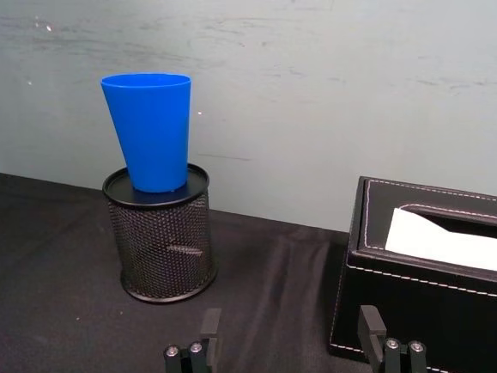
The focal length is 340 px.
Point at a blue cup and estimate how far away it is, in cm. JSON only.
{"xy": [149, 103], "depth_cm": 22.0}
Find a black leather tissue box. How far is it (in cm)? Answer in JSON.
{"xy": [475, 314], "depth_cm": 20.4}
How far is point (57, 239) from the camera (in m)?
0.361
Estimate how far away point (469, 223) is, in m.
0.257
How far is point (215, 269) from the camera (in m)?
0.328
